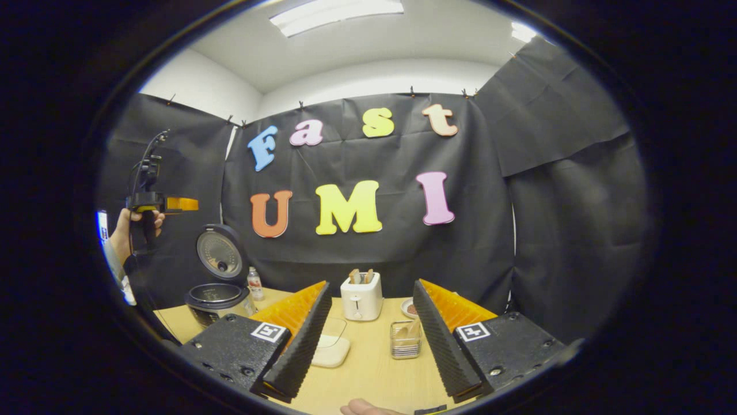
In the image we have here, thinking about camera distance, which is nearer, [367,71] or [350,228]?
[350,228]

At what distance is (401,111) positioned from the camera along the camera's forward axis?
101.5 cm

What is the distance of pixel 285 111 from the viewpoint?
1.120 meters

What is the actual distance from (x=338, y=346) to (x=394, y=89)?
1.590 m

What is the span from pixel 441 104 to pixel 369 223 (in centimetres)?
100.2

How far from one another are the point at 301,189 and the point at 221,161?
2.441ft

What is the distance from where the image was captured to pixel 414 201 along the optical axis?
2.994ft

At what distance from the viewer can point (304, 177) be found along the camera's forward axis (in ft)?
3.376

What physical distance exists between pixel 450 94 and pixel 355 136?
79.5cm

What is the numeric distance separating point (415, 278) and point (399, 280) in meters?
0.080

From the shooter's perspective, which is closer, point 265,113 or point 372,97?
point 372,97

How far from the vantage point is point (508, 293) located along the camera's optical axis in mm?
746

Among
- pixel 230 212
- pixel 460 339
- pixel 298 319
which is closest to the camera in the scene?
pixel 460 339

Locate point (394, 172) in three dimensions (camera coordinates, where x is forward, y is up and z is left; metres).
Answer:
(0.968, 0.236, -0.143)

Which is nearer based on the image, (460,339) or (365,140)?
(460,339)

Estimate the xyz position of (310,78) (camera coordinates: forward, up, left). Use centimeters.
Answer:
(162.2, 183.1, 69.2)

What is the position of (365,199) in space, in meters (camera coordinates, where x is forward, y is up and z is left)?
(0.965, 0.066, 0.008)

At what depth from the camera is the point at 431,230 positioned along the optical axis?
87.5 centimetres

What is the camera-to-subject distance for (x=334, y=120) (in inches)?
41.60

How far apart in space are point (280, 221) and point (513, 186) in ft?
4.397

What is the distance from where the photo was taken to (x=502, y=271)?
775mm

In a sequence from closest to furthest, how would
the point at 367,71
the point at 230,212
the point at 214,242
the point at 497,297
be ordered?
the point at 214,242
the point at 497,297
the point at 230,212
the point at 367,71

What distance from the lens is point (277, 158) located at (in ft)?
3.492
